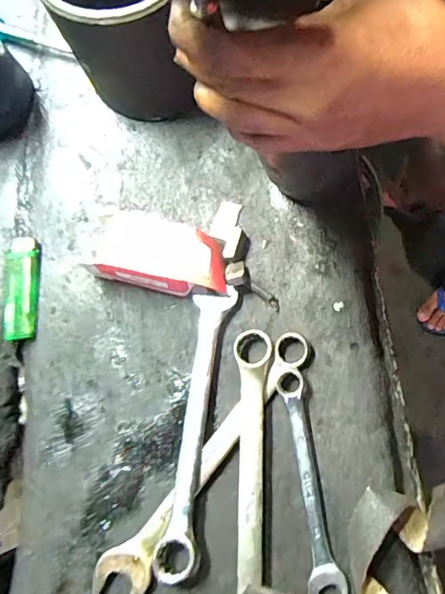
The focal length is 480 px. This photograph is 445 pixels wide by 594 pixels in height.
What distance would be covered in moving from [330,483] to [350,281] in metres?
0.143

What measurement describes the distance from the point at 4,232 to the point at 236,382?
228 mm

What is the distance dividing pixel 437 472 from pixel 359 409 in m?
0.833

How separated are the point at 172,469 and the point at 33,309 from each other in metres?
0.161

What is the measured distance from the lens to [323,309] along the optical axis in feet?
1.208

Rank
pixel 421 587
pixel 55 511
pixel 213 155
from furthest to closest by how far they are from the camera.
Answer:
1. pixel 213 155
2. pixel 55 511
3. pixel 421 587

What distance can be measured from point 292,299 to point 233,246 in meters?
0.061

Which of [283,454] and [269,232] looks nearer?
[283,454]

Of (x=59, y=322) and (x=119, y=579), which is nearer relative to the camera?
(x=119, y=579)

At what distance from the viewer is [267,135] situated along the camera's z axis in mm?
244

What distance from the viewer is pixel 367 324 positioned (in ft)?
1.180

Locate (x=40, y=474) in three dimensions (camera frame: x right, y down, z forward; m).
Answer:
(-0.119, 0.116, 0.382)

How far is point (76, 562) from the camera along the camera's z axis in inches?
14.36

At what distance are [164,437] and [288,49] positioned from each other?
0.281 meters

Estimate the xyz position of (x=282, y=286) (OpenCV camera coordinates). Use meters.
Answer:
(0.052, -0.012, 0.379)

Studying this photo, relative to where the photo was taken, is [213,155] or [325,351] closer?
[325,351]

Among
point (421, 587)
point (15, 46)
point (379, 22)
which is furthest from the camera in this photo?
point (15, 46)

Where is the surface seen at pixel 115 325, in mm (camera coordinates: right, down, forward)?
(-76, 16, 397)

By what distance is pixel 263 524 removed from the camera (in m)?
0.343

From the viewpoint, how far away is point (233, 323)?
1.264 ft

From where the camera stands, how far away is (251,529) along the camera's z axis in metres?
0.342

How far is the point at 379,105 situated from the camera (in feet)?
0.676

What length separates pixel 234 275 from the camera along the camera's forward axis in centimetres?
36.9
